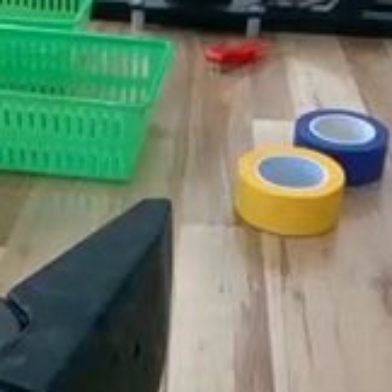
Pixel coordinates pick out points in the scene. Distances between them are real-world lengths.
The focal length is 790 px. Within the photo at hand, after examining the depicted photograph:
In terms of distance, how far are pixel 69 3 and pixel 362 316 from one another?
0.387 meters

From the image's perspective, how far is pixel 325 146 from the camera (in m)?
0.486

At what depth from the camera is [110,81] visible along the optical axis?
0.549m

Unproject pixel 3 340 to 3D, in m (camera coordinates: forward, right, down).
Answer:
(0.070, -0.016, 0.012)

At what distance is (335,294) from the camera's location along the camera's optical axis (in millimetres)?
396

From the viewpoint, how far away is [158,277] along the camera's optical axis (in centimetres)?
9.1

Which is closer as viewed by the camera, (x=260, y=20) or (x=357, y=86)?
(x=357, y=86)

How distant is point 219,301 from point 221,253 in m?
0.040

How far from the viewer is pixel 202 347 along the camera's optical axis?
360 millimetres

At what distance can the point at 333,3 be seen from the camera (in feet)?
2.465

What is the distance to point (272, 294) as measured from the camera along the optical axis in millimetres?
394

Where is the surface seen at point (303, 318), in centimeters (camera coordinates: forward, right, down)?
(37.8, 5.2, 5.7)

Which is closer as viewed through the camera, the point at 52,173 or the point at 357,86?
the point at 52,173

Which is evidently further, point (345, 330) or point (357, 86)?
point (357, 86)

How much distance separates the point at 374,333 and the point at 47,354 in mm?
323

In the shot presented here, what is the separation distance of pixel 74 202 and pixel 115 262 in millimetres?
378

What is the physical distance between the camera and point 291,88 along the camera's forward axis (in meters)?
0.622
